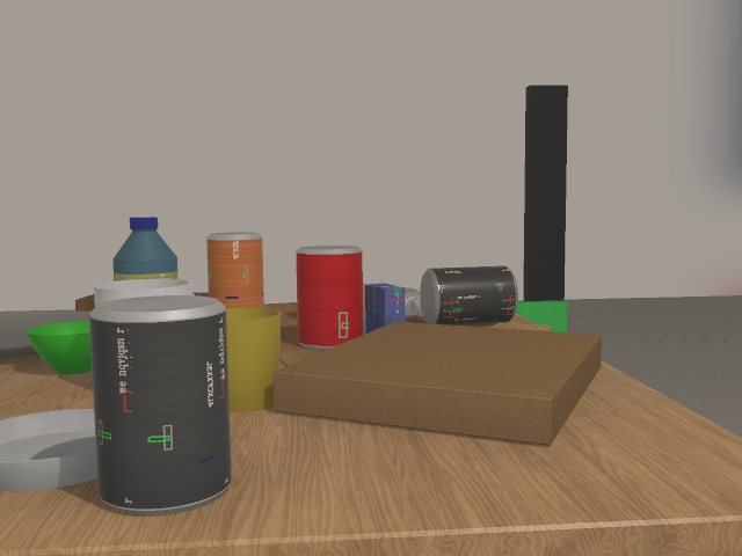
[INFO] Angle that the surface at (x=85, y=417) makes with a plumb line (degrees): 11°
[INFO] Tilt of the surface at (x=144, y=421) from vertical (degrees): 0°
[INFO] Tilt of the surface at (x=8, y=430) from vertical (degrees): 12°
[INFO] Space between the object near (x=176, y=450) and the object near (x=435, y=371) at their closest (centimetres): 12 centimeters
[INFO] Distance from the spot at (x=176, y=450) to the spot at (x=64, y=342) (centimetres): 36 centimeters
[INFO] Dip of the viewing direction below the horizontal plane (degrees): 6°
